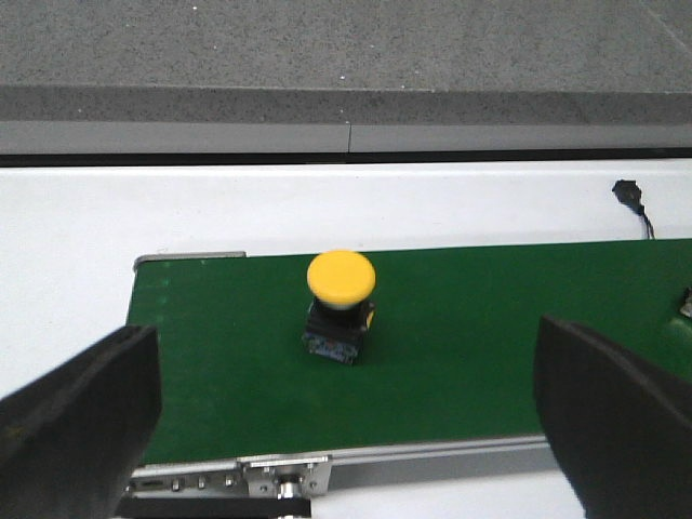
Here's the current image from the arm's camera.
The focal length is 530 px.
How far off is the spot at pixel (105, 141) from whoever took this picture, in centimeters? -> 53.2
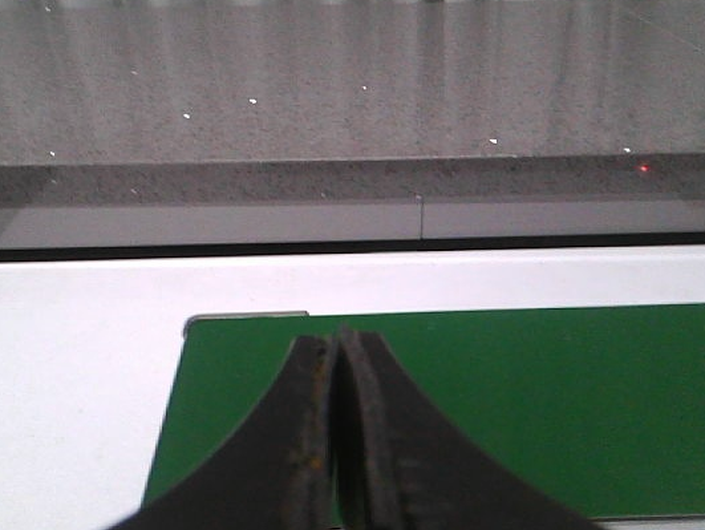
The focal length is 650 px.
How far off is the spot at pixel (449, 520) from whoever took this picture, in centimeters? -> 6.5
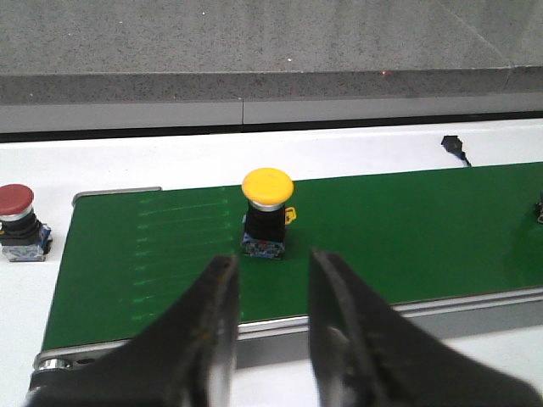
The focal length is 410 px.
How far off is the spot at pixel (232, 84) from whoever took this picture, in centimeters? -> 53.3
